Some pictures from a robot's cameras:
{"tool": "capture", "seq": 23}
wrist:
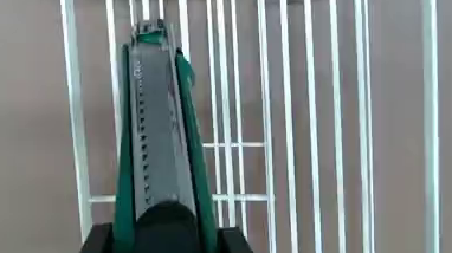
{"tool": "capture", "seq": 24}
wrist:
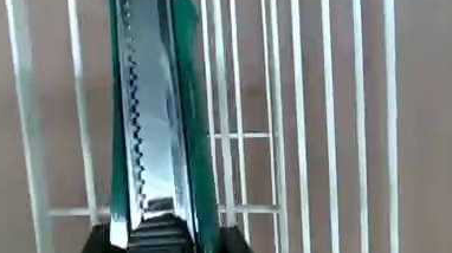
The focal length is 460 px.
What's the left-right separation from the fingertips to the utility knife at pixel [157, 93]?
left: 4 millimeters
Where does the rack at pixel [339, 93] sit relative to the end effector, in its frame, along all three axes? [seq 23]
right: 121 millimeters, up: 21 millimeters, forward: 215 millimeters
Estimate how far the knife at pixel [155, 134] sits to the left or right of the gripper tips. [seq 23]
left: 5 millimeters
